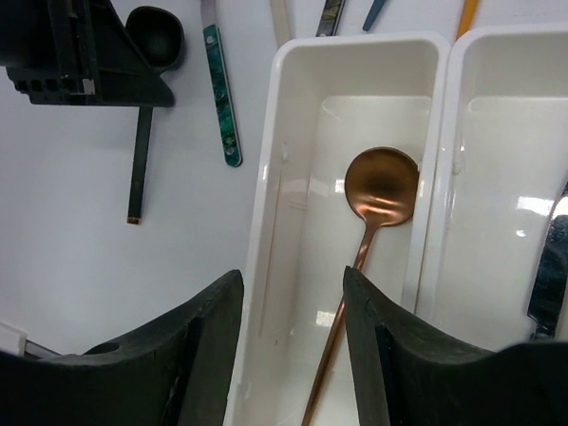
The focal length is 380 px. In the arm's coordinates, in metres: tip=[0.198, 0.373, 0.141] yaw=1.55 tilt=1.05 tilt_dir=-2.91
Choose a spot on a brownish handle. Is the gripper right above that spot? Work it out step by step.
Brownish handle: at (334, 338)
Where the gripper would land: (366, 277)
Error right in the picture ≈ -0.021 m
Error up in the picture ≈ -0.039 m
Picture right, in the arm's axes = (cos(yaw), sin(yaw)) = (cos(1.55), sin(1.55)) = (0.021, 1.000)
Picture up, in the arm's axes = (-sin(yaw), cos(yaw)) = (-1.000, 0.021)
Move = error right · picture right + error up · picture up = -0.021 · (0.021, 1.000) + (-0.039) · (-1.000, 0.021) = (0.039, -0.022) m
Goal = tip + move = (0.198, 0.373) + (0.039, -0.022) = (0.237, 0.351) m
Distance to move = √(0.039² + (-0.022)²) = 0.045 m
Lined up (within 0.02 m)? 0.045 ≥ 0.02, so no
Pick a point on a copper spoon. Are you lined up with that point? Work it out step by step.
Copper spoon: at (381, 183)
Where the gripper would land: (366, 277)
Error right in the picture ≈ 0.018 m
Error up in the picture ≈ 0.057 m
Picture right, in the arm's axes = (cos(yaw), sin(yaw)) = (cos(1.55), sin(1.55)) = (0.021, 1.000)
Picture up, in the arm's axes = (-sin(yaw), cos(yaw)) = (-1.000, 0.021)
Move = error right · picture right + error up · picture up = 0.018 · (0.021, 1.000) + 0.057 · (-1.000, 0.021) = (-0.057, 0.019) m
Goal = tip + move = (0.198, 0.373) + (-0.057, 0.019) = (0.141, 0.392) m
Distance to move = √((-0.057)² + 0.019²) = 0.060 m
Lined up (within 0.02 m)? 0.060 ≥ 0.02, so no
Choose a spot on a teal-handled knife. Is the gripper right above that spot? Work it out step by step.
Teal-handled knife: at (224, 109)
Where the gripper would land: (366, 277)
Error right in the picture ≈ -0.104 m
Error up in the picture ≈ 0.132 m
Picture right, in the arm's axes = (cos(yaw), sin(yaw)) = (cos(1.55), sin(1.55)) = (0.021, 1.000)
Picture up, in the arm's axes = (-sin(yaw), cos(yaw)) = (-1.000, 0.021)
Move = error right · picture right + error up · picture up = -0.104 · (0.021, 1.000) + 0.132 · (-1.000, 0.021) = (-0.134, -0.101) m
Goal = tip + move = (0.198, 0.373) + (-0.134, -0.101) = (0.064, 0.272) m
Distance to move = √((-0.134)² + (-0.101)²) = 0.168 m
Lined up (within 0.02 m)? 0.168 ≥ 0.02, so no
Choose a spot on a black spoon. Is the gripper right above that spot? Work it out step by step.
Black spoon: at (155, 30)
Where the gripper would land: (366, 277)
Error right in the picture ≈ -0.161 m
Error up in the picture ≈ 0.205 m
Picture right, in the arm's axes = (cos(yaw), sin(yaw)) = (cos(1.55), sin(1.55)) = (0.021, 1.000)
Picture up, in the arm's axes = (-sin(yaw), cos(yaw)) = (-1.000, 0.021)
Move = error right · picture right + error up · picture up = -0.161 · (0.021, 1.000) + 0.205 · (-1.000, 0.021) = (-0.208, -0.157) m
Goal = tip + move = (0.198, 0.373) + (-0.208, -0.157) = (-0.010, 0.216) m
Distance to move = √((-0.208)² + (-0.157)²) = 0.261 m
Lined up (within 0.02 m)? 0.261 ≥ 0.02, so no
